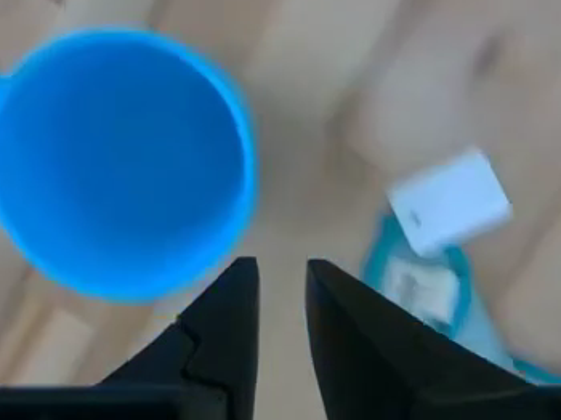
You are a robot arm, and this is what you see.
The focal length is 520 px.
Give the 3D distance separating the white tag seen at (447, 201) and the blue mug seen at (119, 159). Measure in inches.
I get 6.7 inches.
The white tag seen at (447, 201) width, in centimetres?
Best guess: 5.3 centimetres.
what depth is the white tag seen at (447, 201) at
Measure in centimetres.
Depth: 26.8 centimetres.
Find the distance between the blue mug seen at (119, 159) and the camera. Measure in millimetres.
Depth: 267 millimetres.
